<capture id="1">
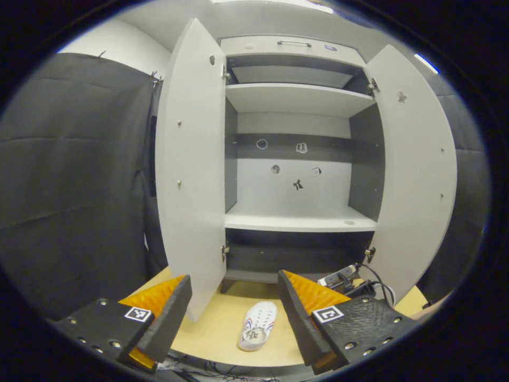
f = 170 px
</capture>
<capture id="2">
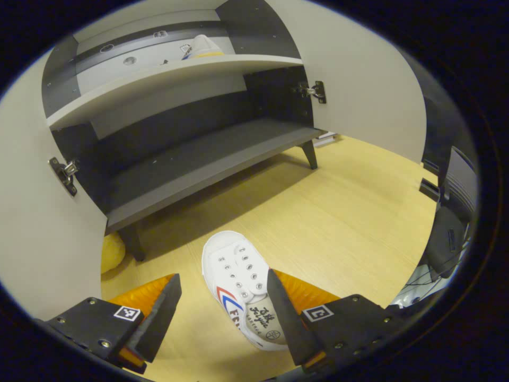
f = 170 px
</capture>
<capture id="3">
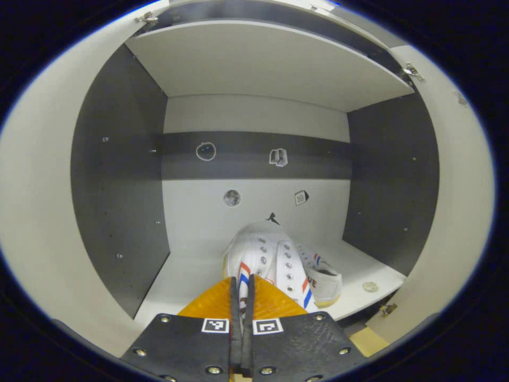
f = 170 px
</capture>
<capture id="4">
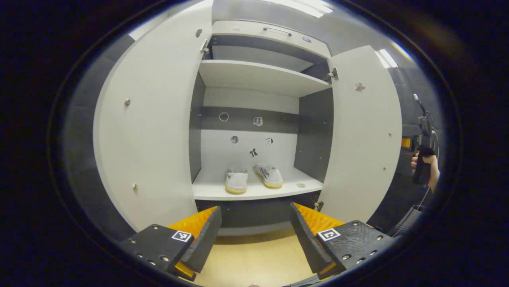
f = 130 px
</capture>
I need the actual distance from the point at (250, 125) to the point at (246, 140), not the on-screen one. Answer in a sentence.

Measured in 3D, the distance from the point at (250, 125) to the point at (246, 140) is 9.6 cm.

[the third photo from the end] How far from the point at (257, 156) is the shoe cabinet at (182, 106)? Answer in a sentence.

The distance from the shoe cabinet at (182, 106) to the point at (257, 156) is 24.7 cm.

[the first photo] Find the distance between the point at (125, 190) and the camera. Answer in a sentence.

The point at (125, 190) appears at a camera distance of 48.3 cm.

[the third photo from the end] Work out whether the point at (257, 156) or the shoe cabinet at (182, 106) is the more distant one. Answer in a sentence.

Given the point at (257, 156) and the shoe cabinet at (182, 106), the farther one from the lens is the shoe cabinet at (182, 106).

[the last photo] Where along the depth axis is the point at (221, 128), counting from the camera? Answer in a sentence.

From the look of it, the point at (221, 128) is 64.3 cm from the camera.

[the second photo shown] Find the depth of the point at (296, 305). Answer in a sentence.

The picture puts the point at (296, 305) at a depth of 8.1 cm.

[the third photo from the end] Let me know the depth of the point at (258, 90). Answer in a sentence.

The estimated depth of the point at (258, 90) from the camera is 34.9 cm.

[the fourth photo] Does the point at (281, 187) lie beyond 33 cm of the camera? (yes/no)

Yes.

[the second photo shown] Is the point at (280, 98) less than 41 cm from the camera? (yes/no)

Yes.

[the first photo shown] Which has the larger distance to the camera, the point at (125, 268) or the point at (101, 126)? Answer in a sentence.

Looking at the point at (125, 268) and the point at (101, 126), the one further back is the point at (125, 268).

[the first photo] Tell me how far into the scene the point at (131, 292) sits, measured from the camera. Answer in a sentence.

Relative to the camera, the point at (131, 292) sits at a depth of 55.3 cm.

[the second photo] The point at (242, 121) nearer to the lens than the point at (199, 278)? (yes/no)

No.

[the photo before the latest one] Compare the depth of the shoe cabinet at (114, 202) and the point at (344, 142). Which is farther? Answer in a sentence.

Between the point at (344, 142) and the shoe cabinet at (114, 202), the one that lies farther from the camera is the point at (344, 142).

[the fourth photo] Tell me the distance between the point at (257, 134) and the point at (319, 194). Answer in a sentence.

Taking depth into account, the point at (257, 134) and the point at (319, 194) are 47.7 cm apart.

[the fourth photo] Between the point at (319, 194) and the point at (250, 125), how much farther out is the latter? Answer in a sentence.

The difference in camera distance, the point at (250, 125) minus the point at (319, 194), is 19.1 cm.

